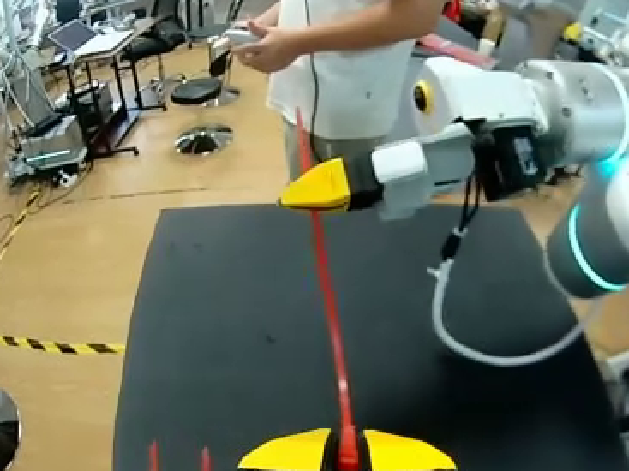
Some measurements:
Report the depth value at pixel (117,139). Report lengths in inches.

~87.1 inches

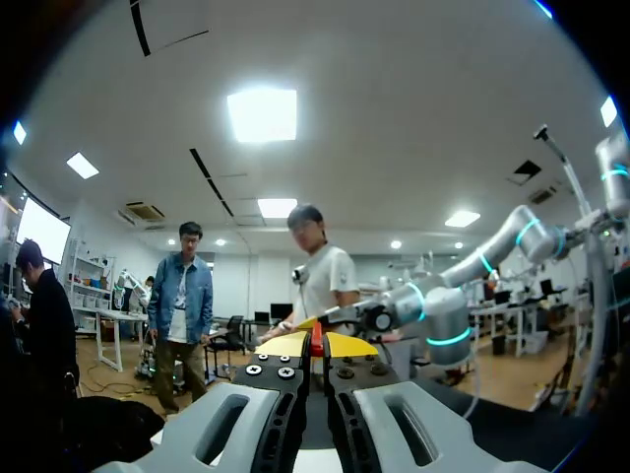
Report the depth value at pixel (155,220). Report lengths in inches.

~124.2 inches

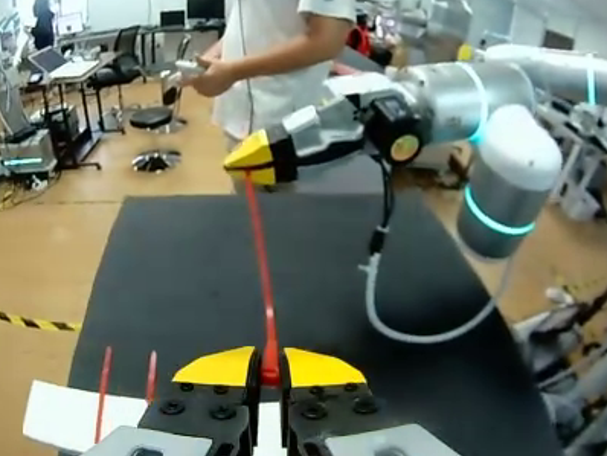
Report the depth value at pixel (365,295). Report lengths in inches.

~20.0 inches

